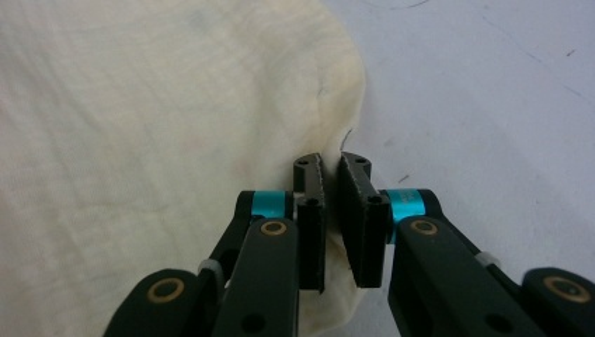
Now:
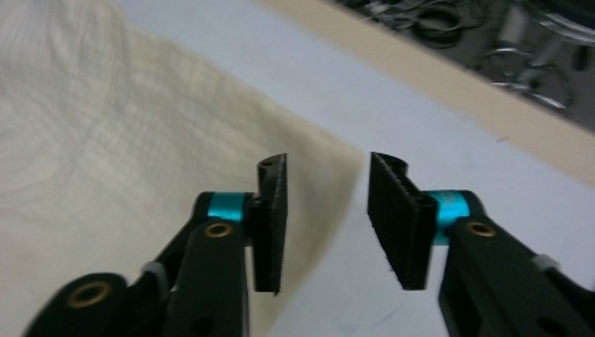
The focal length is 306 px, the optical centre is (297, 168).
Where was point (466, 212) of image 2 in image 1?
on the gripper
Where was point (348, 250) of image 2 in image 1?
out of view
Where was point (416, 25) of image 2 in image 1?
out of view
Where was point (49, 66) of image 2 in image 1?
out of view
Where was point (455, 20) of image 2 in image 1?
out of view
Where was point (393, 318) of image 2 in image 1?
out of view
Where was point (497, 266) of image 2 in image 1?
on the gripper
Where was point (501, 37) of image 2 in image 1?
out of view
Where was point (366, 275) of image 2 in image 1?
out of view
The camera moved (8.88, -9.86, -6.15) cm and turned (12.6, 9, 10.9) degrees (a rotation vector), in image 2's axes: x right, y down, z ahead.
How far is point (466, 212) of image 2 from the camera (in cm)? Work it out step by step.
Match in image 1: it moves with the camera, so can't triangulate
Estimated depth ≈ 7.5 cm
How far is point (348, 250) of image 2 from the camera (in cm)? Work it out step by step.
Match in image 1: out of view, so can't triangulate
Estimated depth ≈ 21.0 cm
